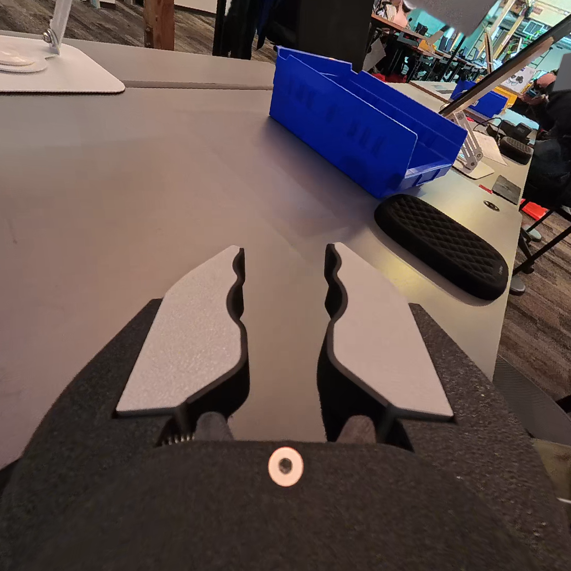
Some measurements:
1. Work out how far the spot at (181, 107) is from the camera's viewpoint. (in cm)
I'd estimate 41.1 cm.
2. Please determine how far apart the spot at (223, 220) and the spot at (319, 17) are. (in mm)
~1427 mm
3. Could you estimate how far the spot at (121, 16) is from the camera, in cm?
Close to 295.7 cm.
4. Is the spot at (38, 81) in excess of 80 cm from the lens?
No.
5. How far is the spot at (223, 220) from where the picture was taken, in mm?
Approximately 283 mm.
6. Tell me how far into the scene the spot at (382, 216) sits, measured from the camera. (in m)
The spot at (382, 216) sits about 0.366 m away.
